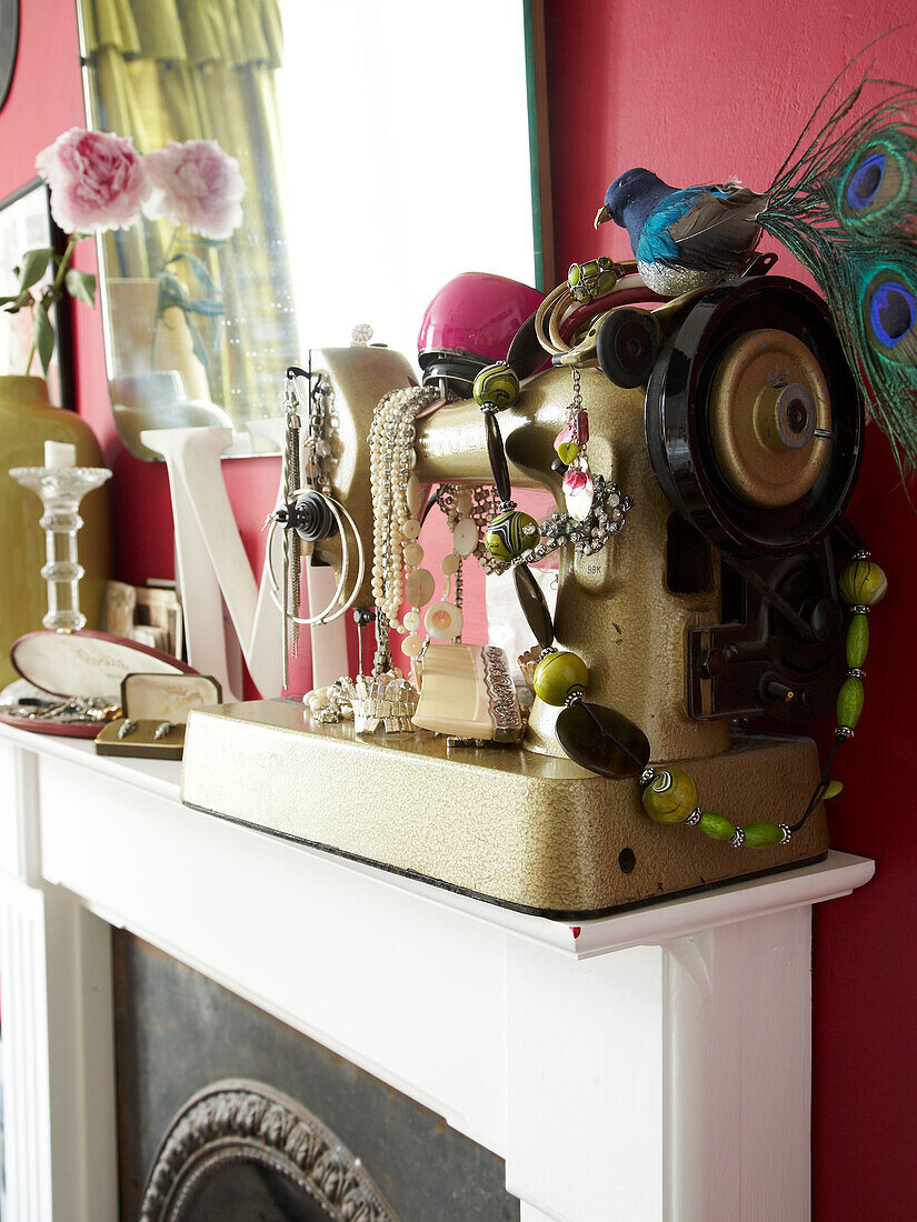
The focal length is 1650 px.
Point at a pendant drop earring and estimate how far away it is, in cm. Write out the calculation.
Location: (576, 456)
Edge pixels: (574, 366), (577, 521)
Apparent size = sqrt((577 - 574)^2 + (521 - 366)^2) = 155 px
Actual size ≈ 8.7 cm
Distance from the camera = focal length * actual size / apparent size = 1650 * 8.7 / 155 = 92.6 cm
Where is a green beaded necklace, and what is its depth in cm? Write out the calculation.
Location: (613, 724)
Edge pixels: (474, 394), (807, 817)
Apparent size = sqrt((807 - 474)^2 + (817 - 394)^2) = 538 px
Actual size ≈ 29.9 cm
Distance from the camera = focal length * actual size / apparent size = 1650 * 29.9 / 538 = 91.7 cm
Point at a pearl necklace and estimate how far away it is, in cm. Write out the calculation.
Location: (394, 506)
Edge pixels: (379, 672), (401, 391)
Apparent size = sqrt((401 - 379)^2 + (672 - 391)^2) = 282 px
Actual size ≈ 18.5 cm
Distance from the camera = focal length * actual size / apparent size = 1650 * 18.5 / 282 = 108.2 cm
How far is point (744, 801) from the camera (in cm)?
94.5
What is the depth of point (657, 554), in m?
0.928
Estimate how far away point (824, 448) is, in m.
0.916
